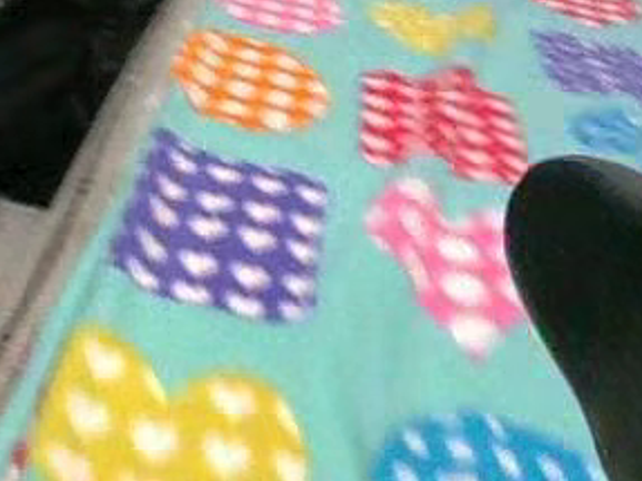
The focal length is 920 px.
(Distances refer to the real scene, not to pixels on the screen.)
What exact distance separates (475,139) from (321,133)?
11.8 cm

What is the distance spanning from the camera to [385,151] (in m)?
0.64

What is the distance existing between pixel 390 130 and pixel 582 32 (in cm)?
36.3

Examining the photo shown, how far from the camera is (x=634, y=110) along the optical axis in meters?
0.79

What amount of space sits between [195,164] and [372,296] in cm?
14.2

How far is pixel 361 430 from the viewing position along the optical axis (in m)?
0.43

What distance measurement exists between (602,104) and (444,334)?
0.38 meters

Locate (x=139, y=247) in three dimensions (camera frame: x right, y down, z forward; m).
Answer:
(-0.096, 0.004, 0.479)

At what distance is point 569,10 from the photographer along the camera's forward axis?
0.97m

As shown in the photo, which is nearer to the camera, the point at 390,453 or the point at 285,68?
the point at 390,453

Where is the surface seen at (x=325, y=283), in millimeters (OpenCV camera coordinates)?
(1, 22, 503)

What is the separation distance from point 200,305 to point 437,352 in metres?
0.12

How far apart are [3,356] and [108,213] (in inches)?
4.44

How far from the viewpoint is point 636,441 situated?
0.09 m

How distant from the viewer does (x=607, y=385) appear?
9.3 cm

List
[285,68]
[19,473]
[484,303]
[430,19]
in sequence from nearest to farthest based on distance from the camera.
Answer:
[19,473] < [484,303] < [285,68] < [430,19]

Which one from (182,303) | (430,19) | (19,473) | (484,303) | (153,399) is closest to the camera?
(19,473)

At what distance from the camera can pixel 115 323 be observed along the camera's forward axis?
0.43 meters

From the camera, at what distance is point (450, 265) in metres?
0.55

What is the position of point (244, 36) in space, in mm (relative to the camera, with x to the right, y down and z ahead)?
(-61, -166, 729)

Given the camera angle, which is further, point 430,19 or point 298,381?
point 430,19

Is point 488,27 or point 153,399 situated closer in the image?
point 153,399

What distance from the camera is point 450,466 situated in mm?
424
